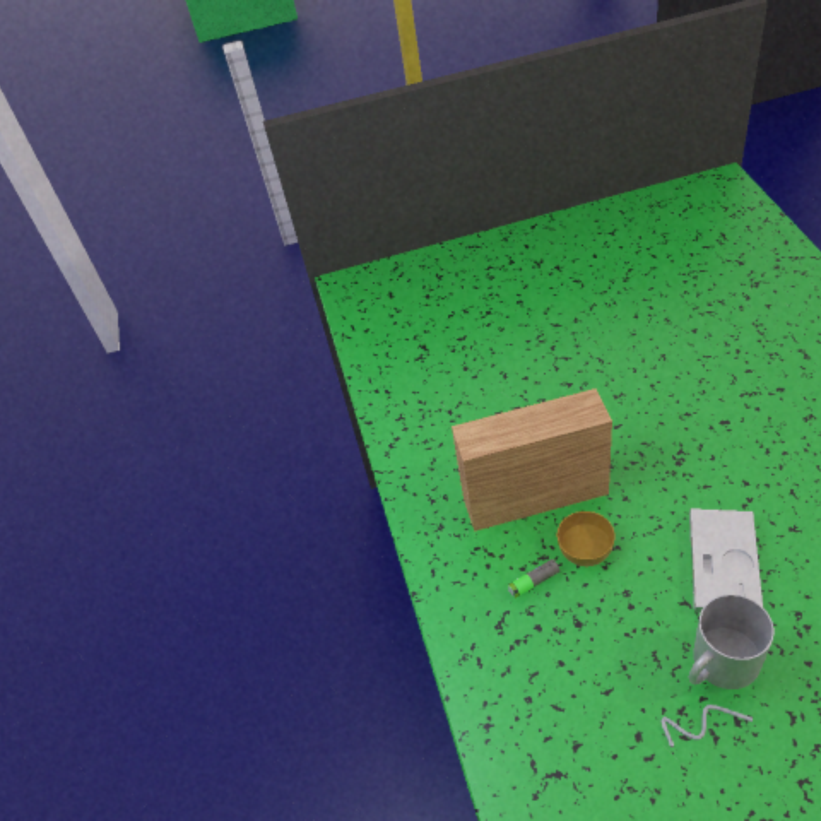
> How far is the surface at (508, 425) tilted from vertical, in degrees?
90
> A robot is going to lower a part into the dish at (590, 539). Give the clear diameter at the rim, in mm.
68
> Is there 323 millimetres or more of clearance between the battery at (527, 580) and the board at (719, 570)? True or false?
false
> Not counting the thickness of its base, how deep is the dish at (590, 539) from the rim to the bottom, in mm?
22
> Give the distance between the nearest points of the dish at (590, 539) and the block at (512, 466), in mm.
29
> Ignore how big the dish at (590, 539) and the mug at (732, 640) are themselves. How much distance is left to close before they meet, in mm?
140
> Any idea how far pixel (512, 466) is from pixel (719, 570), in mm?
274
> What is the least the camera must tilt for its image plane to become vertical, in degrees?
48
